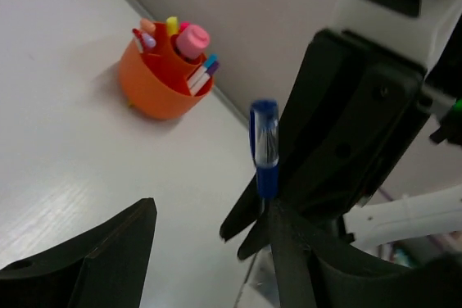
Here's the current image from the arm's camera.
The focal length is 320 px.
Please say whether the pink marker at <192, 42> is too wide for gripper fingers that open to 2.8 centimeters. Yes
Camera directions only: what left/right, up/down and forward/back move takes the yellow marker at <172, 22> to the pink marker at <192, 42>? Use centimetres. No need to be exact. Right: 4 centimeters / down: 5 centimeters / back: 5 centimeters
